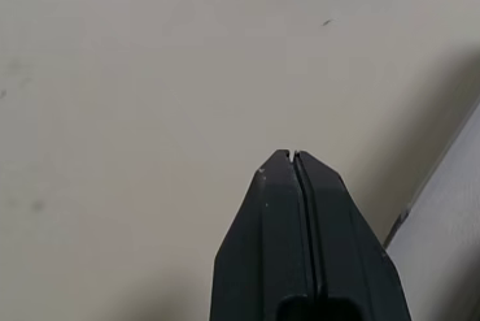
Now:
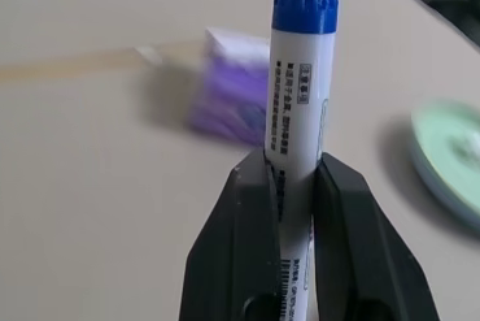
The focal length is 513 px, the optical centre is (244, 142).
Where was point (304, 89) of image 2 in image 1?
moved
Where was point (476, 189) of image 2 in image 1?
out of view
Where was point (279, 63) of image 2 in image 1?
moved
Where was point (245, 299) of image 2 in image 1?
on the gripper
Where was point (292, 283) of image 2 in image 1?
moved
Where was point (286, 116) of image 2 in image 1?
moved
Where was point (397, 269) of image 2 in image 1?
on the gripper
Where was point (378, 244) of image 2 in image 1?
on the gripper
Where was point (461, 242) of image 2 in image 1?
out of view
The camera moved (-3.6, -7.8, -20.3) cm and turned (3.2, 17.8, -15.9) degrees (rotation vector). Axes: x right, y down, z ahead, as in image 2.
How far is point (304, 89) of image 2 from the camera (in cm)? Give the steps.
In image 1: it moved, so can't triangulate
Depth by eye ≈ 11.6 cm
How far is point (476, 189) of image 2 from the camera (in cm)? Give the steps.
In image 1: out of view, so can't triangulate
Depth by eye ≈ 51.5 cm
